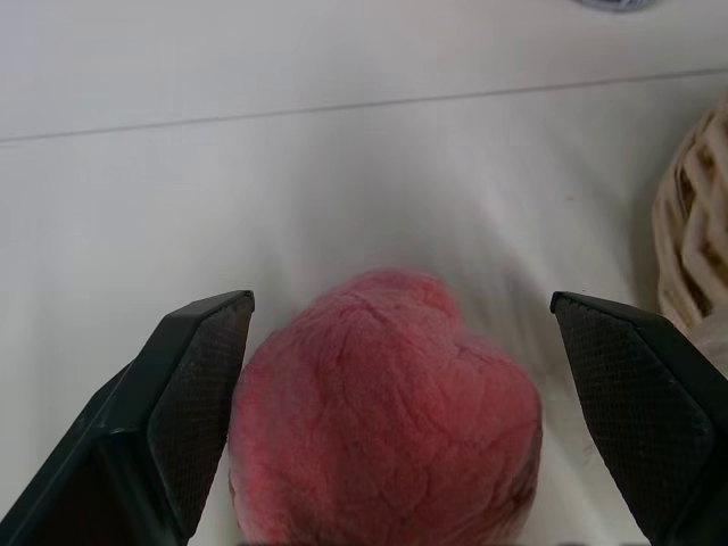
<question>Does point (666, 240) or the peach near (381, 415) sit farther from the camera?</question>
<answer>Looks like point (666, 240).</answer>
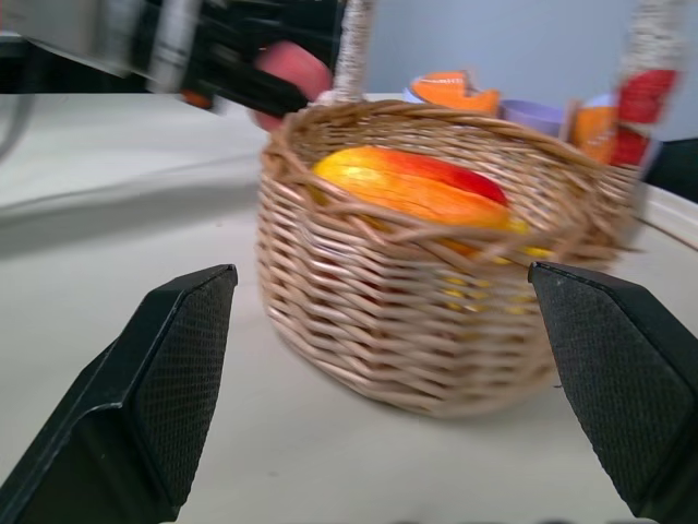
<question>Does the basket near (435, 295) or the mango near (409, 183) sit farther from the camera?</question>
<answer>Looks like the mango.</answer>
